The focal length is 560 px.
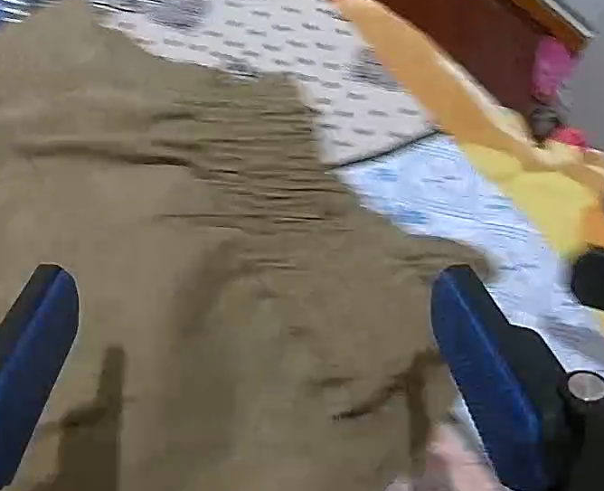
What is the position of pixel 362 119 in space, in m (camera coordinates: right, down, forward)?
(0.040, -0.082, 0.361)

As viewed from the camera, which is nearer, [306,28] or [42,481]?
[42,481]

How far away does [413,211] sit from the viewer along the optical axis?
1.047ft

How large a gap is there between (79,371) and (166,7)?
1.028ft

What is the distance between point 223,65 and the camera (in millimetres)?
373

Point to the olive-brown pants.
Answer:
(179, 269)

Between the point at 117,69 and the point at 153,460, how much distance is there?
22.7 cm

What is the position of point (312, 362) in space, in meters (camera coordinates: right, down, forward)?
(0.004, 0.042, 0.196)

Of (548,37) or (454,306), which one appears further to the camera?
(548,37)

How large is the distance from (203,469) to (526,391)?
11.7 cm

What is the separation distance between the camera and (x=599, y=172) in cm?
36.3

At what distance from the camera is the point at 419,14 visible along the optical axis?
1256 mm

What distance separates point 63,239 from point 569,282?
6.85 inches

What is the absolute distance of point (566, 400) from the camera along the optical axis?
0.254 feet

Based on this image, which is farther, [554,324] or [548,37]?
[548,37]

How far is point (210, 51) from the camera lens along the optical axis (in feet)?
1.24

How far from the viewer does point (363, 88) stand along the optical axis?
0.38m

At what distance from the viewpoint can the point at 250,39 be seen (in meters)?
0.39
